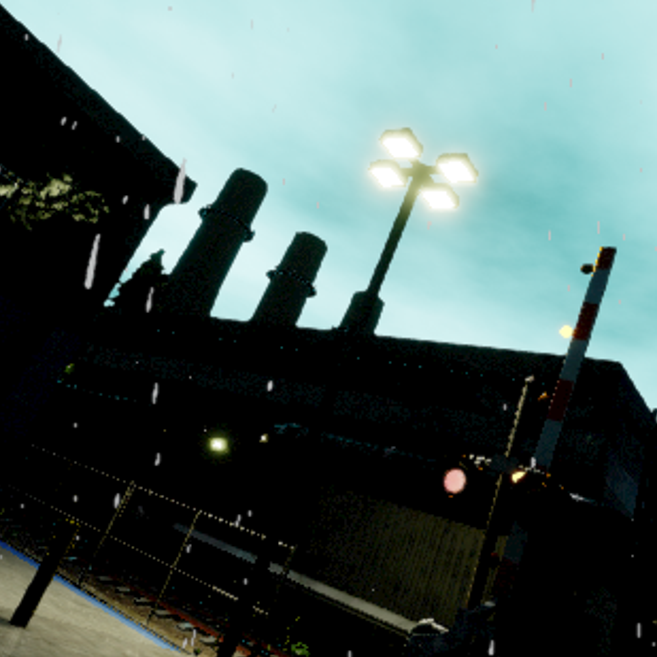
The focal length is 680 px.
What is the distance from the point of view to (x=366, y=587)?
18092 mm

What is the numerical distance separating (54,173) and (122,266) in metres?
3.21

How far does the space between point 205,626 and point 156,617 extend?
1051mm

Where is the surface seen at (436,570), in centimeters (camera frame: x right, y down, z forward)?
(268, 567, 1723)

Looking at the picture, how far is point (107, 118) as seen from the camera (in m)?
18.7

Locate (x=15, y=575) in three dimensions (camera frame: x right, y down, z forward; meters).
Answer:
(-5.44, 4.19, 13.04)

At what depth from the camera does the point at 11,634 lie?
26.9 ft

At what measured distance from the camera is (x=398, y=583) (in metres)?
17.6

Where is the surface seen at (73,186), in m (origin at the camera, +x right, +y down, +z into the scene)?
(-7.17, -4.15, 19.30)

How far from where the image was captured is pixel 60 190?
749 inches

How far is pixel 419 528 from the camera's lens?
18.0 m

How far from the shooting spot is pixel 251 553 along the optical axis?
20.6 meters

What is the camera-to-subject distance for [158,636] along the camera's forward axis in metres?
13.3

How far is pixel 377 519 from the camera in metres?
18.8
